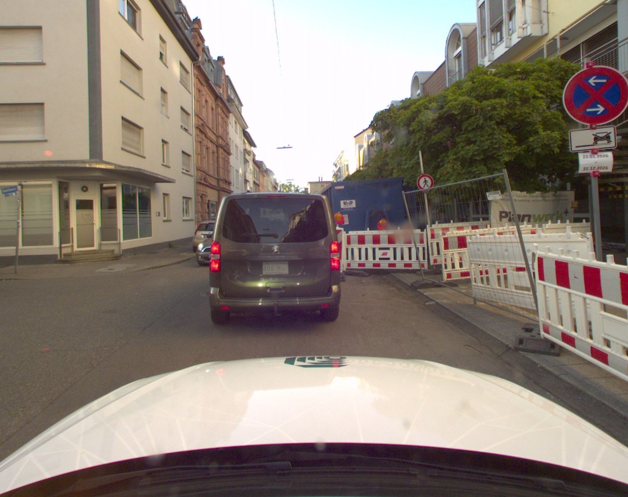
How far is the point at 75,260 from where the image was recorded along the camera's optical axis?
13.5m

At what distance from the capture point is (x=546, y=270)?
159 inches

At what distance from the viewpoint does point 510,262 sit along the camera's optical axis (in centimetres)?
547

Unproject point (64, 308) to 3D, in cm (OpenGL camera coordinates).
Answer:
(-444, -103, -682)

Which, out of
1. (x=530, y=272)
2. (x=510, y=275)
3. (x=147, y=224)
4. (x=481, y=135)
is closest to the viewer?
(x=530, y=272)

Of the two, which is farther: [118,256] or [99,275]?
[118,256]

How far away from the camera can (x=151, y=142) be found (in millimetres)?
17890

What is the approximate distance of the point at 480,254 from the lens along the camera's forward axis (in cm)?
600

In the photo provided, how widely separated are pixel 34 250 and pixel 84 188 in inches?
109

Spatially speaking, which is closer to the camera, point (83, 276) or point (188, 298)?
point (188, 298)

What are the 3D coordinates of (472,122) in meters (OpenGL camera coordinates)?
(3.63, 2.85, -8.51)

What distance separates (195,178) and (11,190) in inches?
573

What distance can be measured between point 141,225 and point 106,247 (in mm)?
2326

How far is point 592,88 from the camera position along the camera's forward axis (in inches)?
149

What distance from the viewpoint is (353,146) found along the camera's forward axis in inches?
2513

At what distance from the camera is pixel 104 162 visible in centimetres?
1355

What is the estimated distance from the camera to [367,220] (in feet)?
36.8

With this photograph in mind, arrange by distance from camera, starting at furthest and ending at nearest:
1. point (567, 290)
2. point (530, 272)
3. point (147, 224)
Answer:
point (147, 224)
point (530, 272)
point (567, 290)

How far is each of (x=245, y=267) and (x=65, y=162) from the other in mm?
11617

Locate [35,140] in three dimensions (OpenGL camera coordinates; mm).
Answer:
(-9895, 3783, -13055)

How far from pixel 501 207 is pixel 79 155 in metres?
13.6

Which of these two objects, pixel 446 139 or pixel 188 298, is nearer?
pixel 188 298

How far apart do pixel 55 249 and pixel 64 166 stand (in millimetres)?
3043
